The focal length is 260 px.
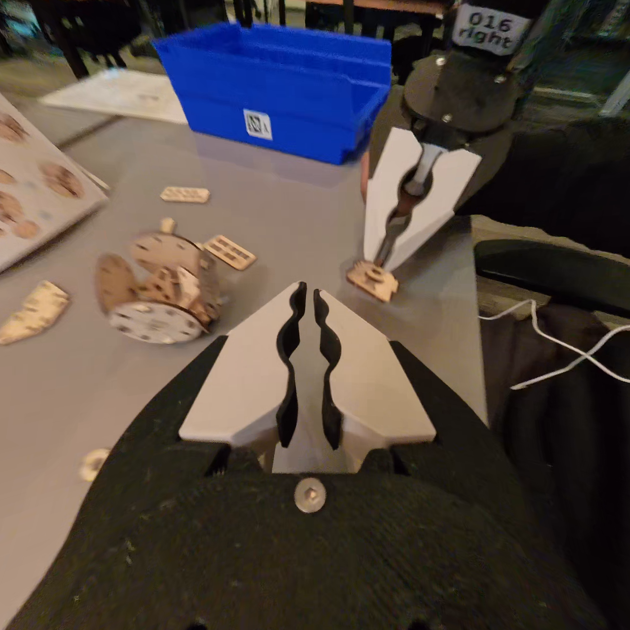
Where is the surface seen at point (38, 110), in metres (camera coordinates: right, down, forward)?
(-0.480, -0.355, 0.459)

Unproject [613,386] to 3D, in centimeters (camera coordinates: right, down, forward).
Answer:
(23.4, 5.6, 20.7)

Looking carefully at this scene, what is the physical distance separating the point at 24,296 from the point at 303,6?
6900 mm

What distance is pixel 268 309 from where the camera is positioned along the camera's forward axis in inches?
4.42

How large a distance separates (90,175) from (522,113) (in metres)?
3.594

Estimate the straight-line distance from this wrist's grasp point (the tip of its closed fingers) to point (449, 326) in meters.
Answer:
0.145

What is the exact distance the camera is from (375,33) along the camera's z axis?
1216 mm

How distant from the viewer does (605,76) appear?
317.3 cm

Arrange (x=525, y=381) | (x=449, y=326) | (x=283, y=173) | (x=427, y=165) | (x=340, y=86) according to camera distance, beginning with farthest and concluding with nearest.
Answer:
(x=283, y=173) → (x=340, y=86) → (x=525, y=381) → (x=449, y=326) → (x=427, y=165)

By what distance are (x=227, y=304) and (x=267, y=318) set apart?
0.478 ft

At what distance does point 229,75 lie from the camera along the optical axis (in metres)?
0.344

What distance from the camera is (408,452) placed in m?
0.061

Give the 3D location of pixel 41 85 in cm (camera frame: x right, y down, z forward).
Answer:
(-253.0, -212.0, 244.2)

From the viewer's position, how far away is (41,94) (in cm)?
231.1

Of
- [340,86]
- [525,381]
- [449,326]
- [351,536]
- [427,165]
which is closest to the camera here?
[351,536]

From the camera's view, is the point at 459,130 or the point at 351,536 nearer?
the point at 351,536

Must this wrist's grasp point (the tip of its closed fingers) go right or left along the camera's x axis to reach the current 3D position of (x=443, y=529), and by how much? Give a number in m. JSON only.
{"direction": "right", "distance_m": 0.022}

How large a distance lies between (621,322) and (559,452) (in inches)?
11.29

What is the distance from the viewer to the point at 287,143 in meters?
0.392

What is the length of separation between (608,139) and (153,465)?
382 mm

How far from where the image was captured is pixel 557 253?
0.353 metres

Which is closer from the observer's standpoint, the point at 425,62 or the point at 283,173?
the point at 425,62

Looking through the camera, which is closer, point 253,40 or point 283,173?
point 283,173

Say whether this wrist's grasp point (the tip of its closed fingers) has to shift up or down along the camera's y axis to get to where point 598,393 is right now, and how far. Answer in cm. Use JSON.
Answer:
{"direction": "down", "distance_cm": 7.8}

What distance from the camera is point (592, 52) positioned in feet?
11.440

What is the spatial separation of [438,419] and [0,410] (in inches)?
10.71

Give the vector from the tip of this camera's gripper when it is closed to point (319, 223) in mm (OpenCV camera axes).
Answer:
(5, -94, 159)
